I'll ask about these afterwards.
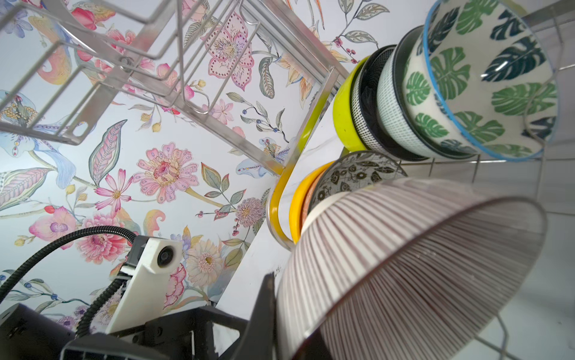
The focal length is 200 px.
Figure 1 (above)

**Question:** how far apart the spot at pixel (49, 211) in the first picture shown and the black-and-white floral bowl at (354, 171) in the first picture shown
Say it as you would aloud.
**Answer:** sixty-eight centimetres

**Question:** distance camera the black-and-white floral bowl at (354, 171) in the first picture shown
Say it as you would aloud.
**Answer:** twenty centimetres

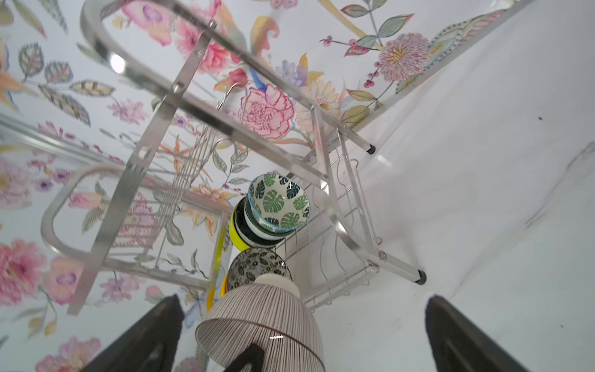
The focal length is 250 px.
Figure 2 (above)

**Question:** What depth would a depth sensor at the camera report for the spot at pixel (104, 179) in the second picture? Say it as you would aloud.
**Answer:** seventy-five centimetres

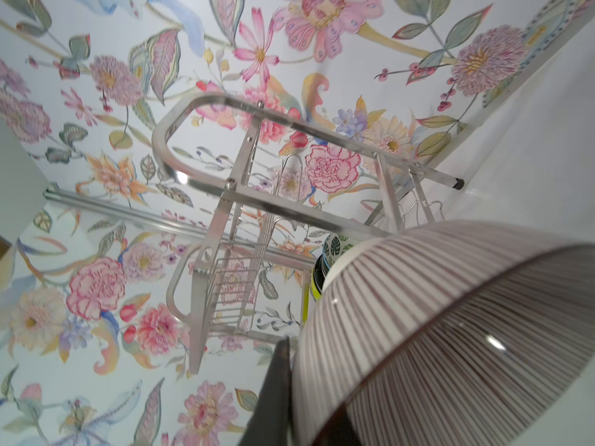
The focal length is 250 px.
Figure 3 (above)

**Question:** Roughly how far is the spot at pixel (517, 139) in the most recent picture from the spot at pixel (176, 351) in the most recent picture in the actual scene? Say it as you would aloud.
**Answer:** eighty-eight centimetres

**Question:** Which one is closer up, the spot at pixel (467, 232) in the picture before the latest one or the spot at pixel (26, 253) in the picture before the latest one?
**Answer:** the spot at pixel (467, 232) in the picture before the latest one

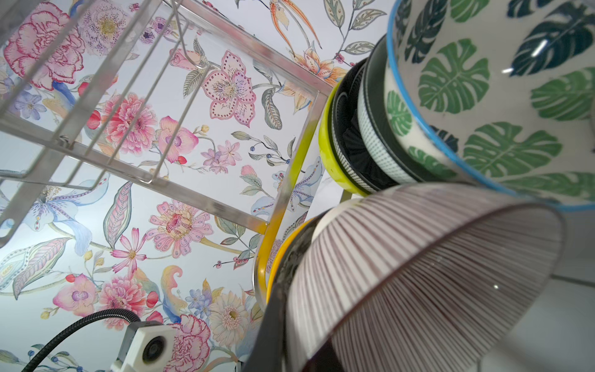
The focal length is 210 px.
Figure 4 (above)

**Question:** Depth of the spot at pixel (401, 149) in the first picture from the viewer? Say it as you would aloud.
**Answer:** nineteen centimetres

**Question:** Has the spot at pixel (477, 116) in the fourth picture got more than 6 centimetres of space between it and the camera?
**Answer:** yep

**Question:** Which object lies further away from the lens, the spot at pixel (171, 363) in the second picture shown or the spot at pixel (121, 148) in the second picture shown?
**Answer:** the spot at pixel (121, 148) in the second picture shown

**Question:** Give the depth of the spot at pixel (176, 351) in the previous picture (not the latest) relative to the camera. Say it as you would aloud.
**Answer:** seventy-three centimetres

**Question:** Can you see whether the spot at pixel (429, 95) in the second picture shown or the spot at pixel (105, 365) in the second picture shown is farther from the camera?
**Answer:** the spot at pixel (429, 95) in the second picture shown

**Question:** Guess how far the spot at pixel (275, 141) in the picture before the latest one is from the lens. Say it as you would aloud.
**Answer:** fifty-five centimetres

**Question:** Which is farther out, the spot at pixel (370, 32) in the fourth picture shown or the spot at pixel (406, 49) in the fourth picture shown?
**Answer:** the spot at pixel (370, 32) in the fourth picture shown

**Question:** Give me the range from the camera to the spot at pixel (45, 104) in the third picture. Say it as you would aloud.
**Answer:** fifty-four centimetres

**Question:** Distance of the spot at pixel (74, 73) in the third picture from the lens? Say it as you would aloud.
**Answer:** forty-seven centimetres

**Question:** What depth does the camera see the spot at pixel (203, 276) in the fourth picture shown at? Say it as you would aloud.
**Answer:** fifty-five centimetres

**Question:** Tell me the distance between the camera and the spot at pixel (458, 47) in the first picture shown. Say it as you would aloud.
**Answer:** eighteen centimetres

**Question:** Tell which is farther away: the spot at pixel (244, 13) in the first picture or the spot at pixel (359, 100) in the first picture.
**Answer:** the spot at pixel (244, 13) in the first picture

